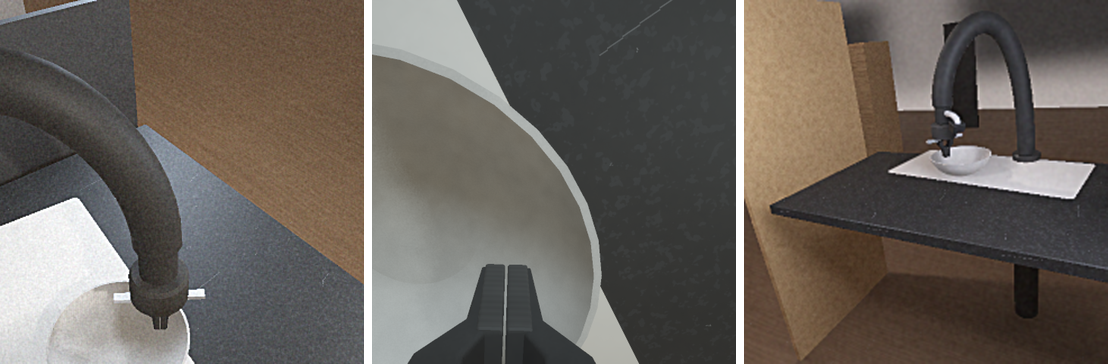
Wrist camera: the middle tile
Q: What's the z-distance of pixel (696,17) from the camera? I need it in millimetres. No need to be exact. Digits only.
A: 145
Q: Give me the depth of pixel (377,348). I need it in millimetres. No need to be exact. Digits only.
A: 161
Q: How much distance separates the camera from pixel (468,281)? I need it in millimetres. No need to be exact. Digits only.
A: 174
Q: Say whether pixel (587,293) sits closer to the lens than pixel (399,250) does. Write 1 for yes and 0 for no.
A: 1
